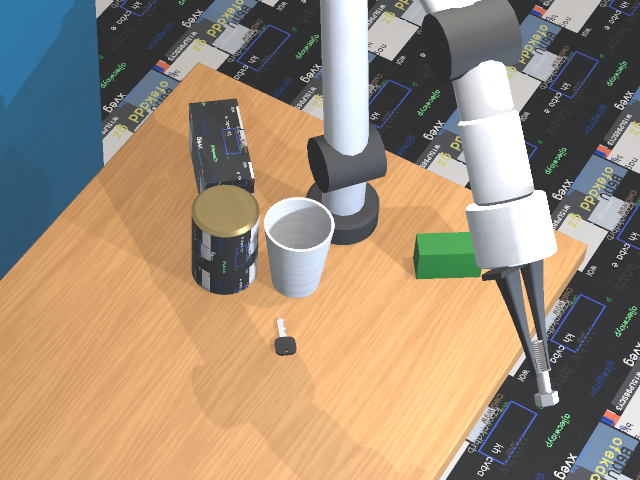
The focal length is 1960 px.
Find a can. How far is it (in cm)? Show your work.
Pixel: (224, 239)
Edges: (225, 185), (225, 294)
Size in the image = 294 − 185 = 109 px
Actual size ≈ 12.5 cm
Depth = focal length × actual size / size in the image = 1960 × 12.5 / 109 = 224.8 cm
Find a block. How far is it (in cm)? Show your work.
Pixel: (444, 256)
Edges: (446, 233), (447, 277)
Size in the image = √((447 − 446)² + (277 − 233)²) = 44 px
Actual size ≈ 5.1 cm
Depth = focal length × actual size / size in the image = 1960 × 5.1 / 44 = 227.2 cm
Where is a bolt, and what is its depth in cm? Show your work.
Pixel: (543, 378)
Edges: (536, 340), (547, 405)
Size in the image = √((547 − 536)² + (405 − 340)²) = 66 px
Actual size ≈ 6.1 cm
Depth = focal length × actual size / size in the image = 1960 × 6.1 / 66 = 181.2 cm
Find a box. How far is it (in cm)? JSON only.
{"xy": [219, 145], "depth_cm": 222.2}
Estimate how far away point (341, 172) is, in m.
2.144
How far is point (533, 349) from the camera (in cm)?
180.0
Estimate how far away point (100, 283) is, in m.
2.182
